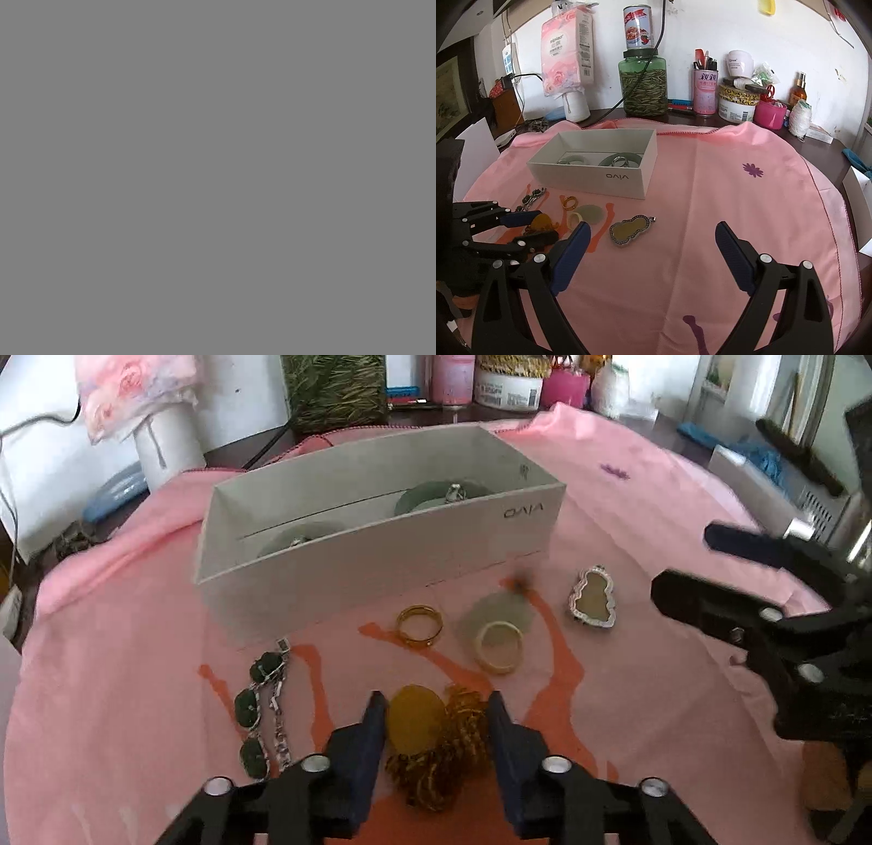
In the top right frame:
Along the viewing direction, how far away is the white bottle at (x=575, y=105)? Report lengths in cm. approx. 39.3 cm
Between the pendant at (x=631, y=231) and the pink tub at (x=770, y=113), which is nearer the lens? the pendant
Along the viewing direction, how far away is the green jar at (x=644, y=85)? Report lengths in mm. approx. 343 mm
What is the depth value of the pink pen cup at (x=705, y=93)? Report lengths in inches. approx. 13.8 in
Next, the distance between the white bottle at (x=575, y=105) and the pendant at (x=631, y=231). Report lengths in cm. approx. 39.2 cm
